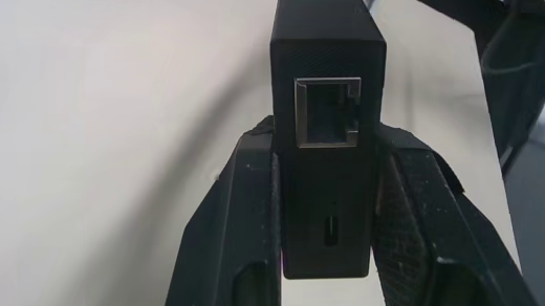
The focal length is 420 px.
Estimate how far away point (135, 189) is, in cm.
18.1
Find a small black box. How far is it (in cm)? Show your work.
Pixel: (326, 46)
Edges: (275, 129), (374, 129)
Size in pixels = 374 − 275 = 99 px
Physical size ≈ 1.9 cm
Distance from the camera = focal length × physical size / size in pixels = 420 × 1.9 / 99 = 8.1 cm
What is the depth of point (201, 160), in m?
0.209
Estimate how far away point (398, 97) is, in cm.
34.6
